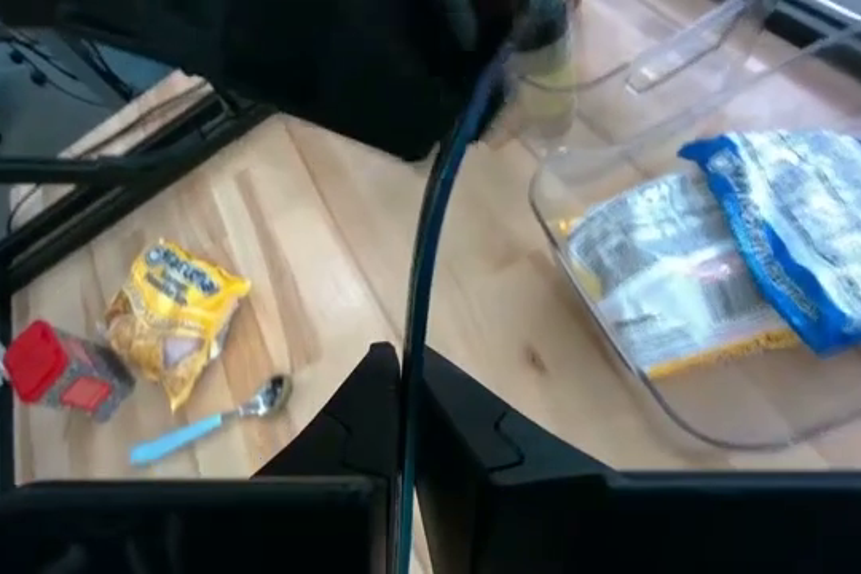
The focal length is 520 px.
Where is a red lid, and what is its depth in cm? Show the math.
Location: (35, 359)
Opposite edges: (11, 384), (56, 339)
Span in pixels = √((56 - 11)² + (384 - 339)²) = 64 px
Real span ≈ 4.7 cm
Distance from the camera = focal length · real span / span in pixels = 520 · 4.7 / 64 = 38.2 cm
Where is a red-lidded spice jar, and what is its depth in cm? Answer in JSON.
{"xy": [67, 372], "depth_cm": 40.2}
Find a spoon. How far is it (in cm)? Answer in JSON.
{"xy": [270, 399], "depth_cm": 39.3}
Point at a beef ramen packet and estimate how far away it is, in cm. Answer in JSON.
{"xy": [790, 177], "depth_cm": 27.2}
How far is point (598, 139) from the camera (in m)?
0.392
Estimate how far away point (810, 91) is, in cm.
34.5
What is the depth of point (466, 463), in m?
0.067
